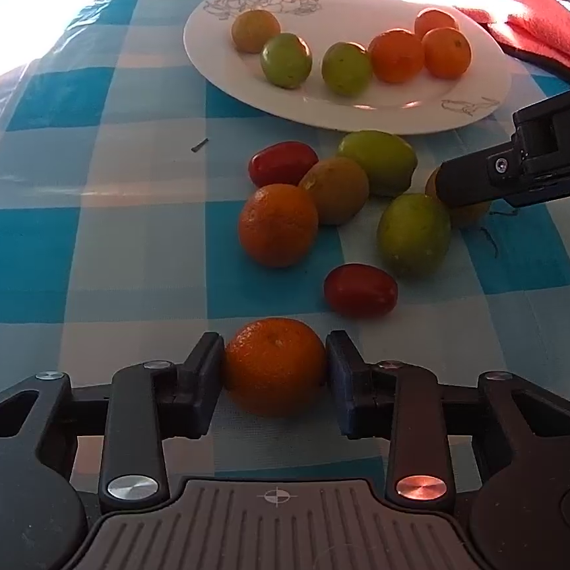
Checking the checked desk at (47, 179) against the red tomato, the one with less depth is the red tomato.
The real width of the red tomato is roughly 2.8 centimetres.
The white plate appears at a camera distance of 24.2 centimetres.
